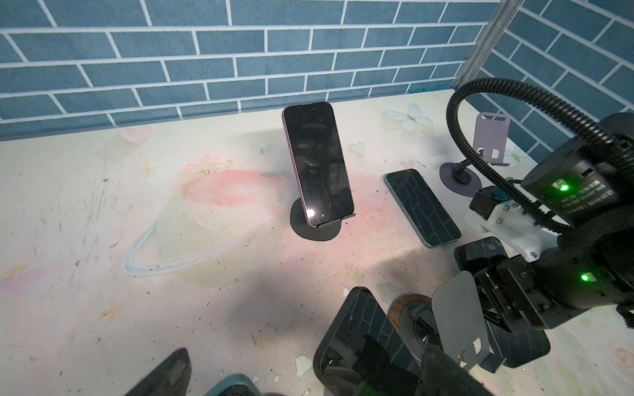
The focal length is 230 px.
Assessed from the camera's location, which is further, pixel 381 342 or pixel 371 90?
pixel 371 90

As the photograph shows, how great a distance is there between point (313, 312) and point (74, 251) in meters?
0.325

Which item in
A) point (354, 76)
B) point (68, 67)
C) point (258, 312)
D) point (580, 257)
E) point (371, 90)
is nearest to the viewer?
point (580, 257)

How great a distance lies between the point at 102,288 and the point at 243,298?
0.173 metres

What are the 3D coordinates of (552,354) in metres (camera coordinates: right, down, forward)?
(0.311, 0.193, 0.310)

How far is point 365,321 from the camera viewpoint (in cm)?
17.7

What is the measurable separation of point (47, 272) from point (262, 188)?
0.964 feet

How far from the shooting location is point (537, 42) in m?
0.596

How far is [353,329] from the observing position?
168mm

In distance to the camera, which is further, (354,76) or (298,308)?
(354,76)

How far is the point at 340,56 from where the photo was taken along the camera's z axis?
1.819 feet

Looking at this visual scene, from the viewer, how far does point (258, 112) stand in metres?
0.522

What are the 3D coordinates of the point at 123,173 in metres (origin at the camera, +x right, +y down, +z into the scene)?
(-0.319, -0.037, 0.374)

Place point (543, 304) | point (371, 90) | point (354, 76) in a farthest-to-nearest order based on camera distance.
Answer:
point (371, 90), point (354, 76), point (543, 304)

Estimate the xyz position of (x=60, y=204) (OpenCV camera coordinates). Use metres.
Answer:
(-0.379, 0.008, 0.326)

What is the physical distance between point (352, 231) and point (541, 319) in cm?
22.3

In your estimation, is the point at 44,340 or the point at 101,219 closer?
the point at 44,340

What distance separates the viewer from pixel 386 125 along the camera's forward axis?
1.849 feet

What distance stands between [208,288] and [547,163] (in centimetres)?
35.6

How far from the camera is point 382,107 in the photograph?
0.608m

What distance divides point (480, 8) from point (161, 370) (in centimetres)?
82.8

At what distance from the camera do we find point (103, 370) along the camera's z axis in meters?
0.221

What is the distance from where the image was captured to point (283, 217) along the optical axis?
371 mm
